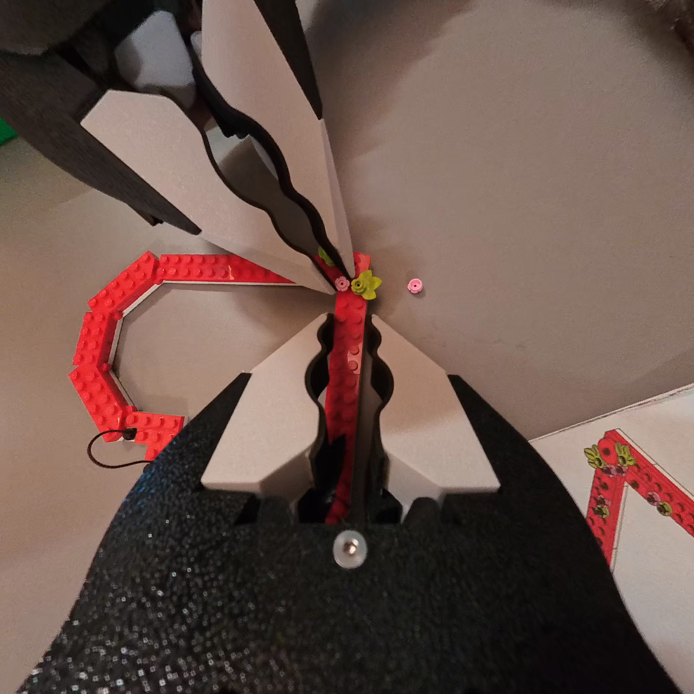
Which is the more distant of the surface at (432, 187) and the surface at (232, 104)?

The surface at (432, 187).

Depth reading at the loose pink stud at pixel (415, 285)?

15.8 centimeters.

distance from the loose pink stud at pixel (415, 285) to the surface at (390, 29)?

18.7 centimeters.

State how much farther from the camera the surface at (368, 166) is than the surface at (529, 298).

2.9 centimeters.

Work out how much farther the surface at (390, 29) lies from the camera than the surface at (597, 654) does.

15.8 centimeters.

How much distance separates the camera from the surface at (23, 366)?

18.3 centimeters.

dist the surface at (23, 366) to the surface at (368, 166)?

24.9 centimeters.

